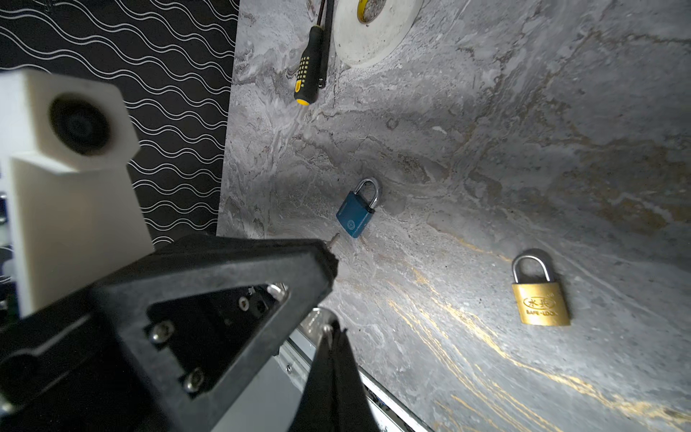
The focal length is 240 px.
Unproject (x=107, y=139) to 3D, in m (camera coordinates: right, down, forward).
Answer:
(-0.097, -0.028, 0.103)

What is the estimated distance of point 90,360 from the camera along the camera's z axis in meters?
0.082

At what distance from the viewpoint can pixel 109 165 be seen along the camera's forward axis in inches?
4.04

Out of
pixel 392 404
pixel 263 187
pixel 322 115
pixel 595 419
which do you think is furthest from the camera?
pixel 263 187

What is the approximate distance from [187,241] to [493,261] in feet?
0.662

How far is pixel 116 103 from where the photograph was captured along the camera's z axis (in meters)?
0.104

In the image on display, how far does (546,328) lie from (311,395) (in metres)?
0.176

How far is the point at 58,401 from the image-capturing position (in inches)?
2.90

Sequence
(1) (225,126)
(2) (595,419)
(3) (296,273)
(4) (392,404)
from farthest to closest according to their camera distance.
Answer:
(1) (225,126)
(4) (392,404)
(2) (595,419)
(3) (296,273)

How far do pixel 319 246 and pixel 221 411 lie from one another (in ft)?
0.233

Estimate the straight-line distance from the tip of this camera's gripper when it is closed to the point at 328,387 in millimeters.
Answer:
28

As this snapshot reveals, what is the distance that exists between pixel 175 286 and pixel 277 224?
316 mm

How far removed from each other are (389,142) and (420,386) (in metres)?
0.218

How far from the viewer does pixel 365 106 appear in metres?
0.275

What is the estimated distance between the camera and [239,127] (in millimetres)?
522

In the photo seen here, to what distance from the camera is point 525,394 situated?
165mm

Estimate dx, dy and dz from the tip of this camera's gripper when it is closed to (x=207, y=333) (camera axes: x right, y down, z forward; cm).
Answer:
(-5.3, -0.1, 0.8)

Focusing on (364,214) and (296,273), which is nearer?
(296,273)

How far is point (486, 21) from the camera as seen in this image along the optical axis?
18.9 cm

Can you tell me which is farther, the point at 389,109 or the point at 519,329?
the point at 389,109

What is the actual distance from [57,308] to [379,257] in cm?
22.4

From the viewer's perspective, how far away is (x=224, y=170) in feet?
1.883

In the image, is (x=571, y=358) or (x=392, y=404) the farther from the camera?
(x=392, y=404)

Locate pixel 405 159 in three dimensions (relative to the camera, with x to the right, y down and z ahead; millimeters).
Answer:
(70, -47, 236)

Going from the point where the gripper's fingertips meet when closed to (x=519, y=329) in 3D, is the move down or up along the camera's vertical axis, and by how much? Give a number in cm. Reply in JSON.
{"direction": "down", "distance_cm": 2.8}

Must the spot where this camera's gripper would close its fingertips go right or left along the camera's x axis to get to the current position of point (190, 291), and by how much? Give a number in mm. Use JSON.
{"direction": "left", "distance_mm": 50}

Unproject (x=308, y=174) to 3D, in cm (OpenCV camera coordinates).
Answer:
(-3.6, -4.7, 34.5)
